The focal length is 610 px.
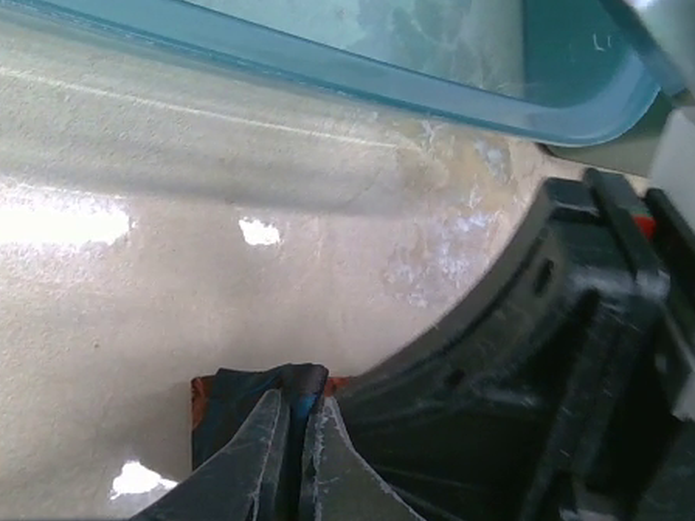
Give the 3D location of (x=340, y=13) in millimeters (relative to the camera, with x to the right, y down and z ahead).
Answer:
(-3, -95, 240)

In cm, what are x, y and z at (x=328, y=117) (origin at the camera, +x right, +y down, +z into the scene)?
(-0.7, -5.4, 23.3)

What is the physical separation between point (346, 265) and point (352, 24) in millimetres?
95

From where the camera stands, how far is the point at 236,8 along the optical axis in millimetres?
213

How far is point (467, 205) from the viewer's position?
274 mm

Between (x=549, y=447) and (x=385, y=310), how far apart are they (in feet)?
0.396

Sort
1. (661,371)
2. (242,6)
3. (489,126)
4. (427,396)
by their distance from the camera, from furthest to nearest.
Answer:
(242,6) > (489,126) > (427,396) > (661,371)

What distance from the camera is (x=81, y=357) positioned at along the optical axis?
0.172 meters

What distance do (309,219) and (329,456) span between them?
0.134 m

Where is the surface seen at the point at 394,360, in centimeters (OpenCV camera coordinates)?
(1.3, 2.7, 16.2)

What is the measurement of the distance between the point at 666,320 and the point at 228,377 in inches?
4.63

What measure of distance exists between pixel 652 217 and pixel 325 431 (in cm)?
8.7

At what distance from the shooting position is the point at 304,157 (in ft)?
0.737

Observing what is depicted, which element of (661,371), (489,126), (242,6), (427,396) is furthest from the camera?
(242,6)

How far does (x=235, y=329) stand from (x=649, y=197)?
128mm

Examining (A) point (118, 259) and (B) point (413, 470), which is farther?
(A) point (118, 259)

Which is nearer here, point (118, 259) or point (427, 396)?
point (427, 396)

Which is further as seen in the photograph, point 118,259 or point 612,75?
point 612,75

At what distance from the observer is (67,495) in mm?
165

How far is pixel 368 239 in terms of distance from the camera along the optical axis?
0.784ft

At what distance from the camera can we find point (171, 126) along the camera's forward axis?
7.70 inches

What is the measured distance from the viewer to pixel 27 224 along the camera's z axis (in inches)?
6.59

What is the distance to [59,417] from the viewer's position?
166 mm
